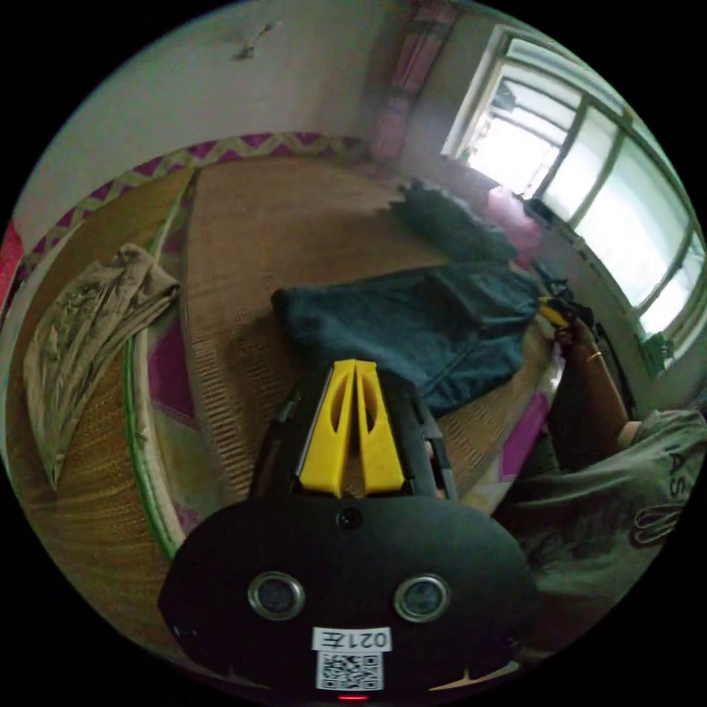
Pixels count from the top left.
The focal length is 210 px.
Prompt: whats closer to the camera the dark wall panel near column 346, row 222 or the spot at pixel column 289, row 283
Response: Not in this picture.

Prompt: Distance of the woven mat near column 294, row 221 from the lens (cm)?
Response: Approx. 52 cm.

